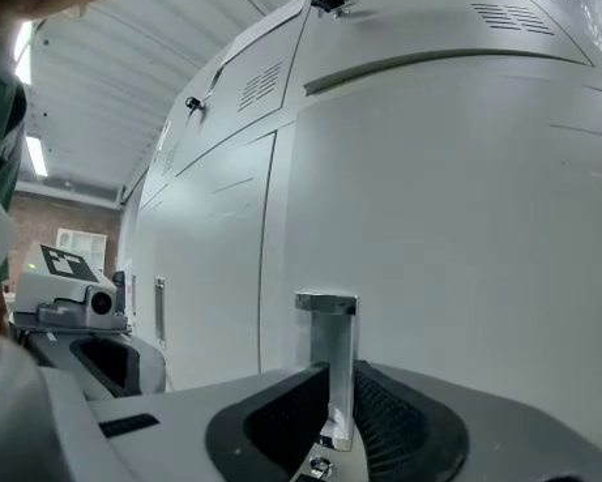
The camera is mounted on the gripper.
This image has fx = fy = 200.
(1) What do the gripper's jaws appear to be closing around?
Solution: The jaws are around an upright silver metal handle.
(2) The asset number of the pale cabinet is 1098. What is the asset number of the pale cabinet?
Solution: The pale cabinet's asset number is 1098.
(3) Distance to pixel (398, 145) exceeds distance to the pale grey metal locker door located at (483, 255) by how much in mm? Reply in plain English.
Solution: Pixel (398, 145) sits 36 millimetres further back.
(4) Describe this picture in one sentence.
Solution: A wide-angle view shows a gripper with black jaws at a silver handle on a tall pale cabinet, with another similar device to the left and a white ceiling with bright lights above.
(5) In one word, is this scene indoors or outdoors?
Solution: Indoors
